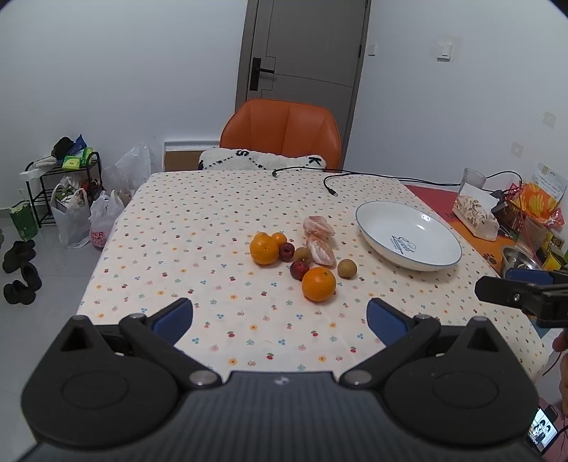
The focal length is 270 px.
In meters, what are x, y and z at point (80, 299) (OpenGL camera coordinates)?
(-1.096, -0.336, -1.103)

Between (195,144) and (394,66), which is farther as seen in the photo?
(195,144)

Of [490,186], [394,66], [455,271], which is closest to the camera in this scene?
[455,271]

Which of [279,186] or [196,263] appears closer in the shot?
[196,263]

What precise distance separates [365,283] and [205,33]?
5.830ft

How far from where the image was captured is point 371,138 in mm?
1647

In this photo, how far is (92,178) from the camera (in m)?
1.459

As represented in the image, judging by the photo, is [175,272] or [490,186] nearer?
[175,272]

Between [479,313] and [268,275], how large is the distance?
1.089ft

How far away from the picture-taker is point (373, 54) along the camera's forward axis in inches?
57.02

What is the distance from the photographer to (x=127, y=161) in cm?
139.3

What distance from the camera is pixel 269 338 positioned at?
26.3cm

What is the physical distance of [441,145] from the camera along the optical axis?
107.0cm

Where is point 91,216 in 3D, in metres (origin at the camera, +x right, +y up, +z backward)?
(-1.106, 0.121, -1.244)

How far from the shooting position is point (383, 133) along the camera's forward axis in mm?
1511

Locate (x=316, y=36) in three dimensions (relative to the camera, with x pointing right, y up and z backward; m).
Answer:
(0.241, 1.403, -1.437)

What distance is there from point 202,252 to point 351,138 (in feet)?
5.999

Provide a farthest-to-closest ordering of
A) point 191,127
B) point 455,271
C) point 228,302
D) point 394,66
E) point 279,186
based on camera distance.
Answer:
point 191,127, point 394,66, point 279,186, point 455,271, point 228,302

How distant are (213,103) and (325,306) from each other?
169.3 centimetres

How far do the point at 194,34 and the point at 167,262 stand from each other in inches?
66.52

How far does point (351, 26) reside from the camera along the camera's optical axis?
4.667 feet

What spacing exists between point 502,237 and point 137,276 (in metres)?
0.868

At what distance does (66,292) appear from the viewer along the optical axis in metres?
1.107
